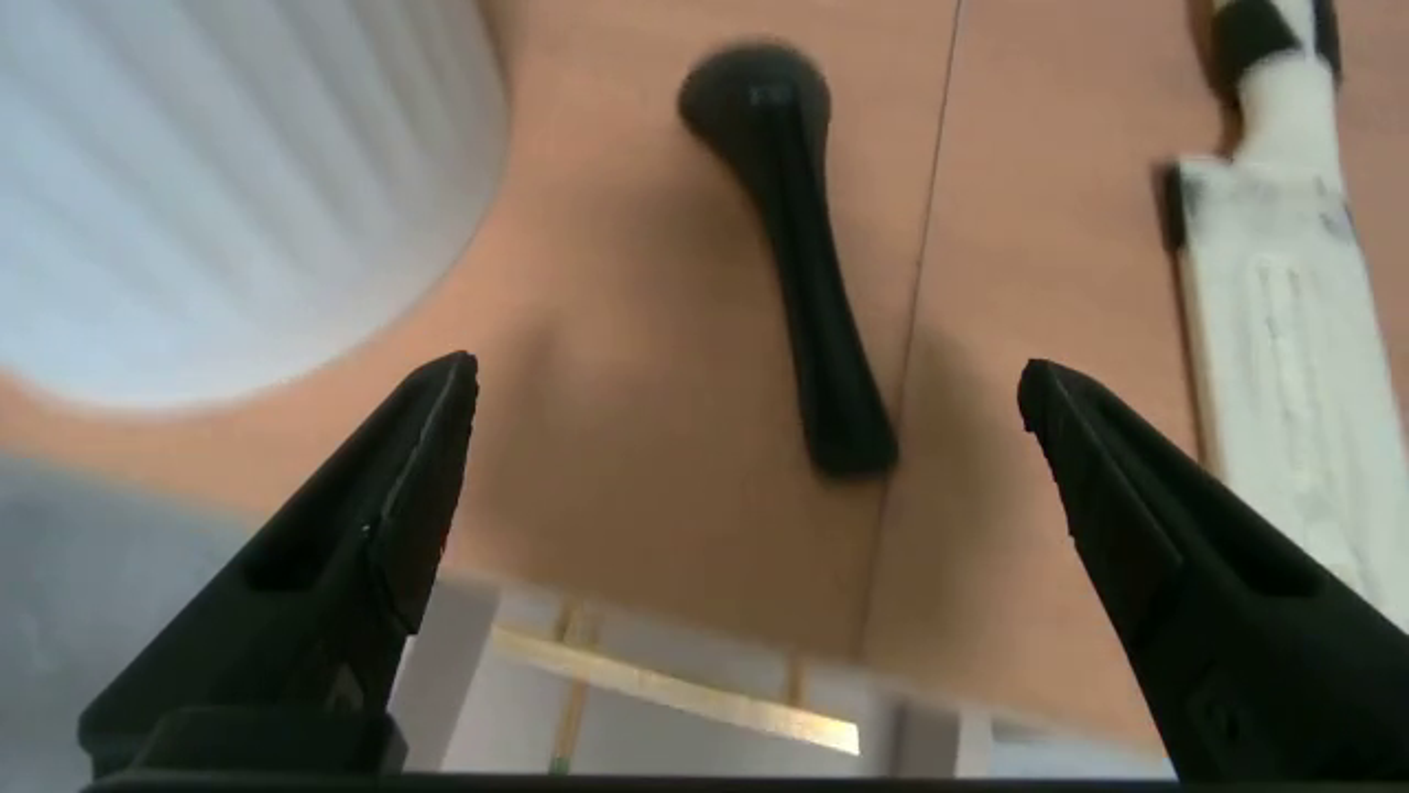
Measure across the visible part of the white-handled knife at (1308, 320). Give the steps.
Physical size ≈ 4.9 cm
Edge pixels: (1187, 342), (1374, 309)
Size in the image = √((1374 − 1187)² + (342 − 309)²) = 190 px
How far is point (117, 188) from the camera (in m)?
0.125
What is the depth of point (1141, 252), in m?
0.197
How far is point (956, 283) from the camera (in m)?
0.194
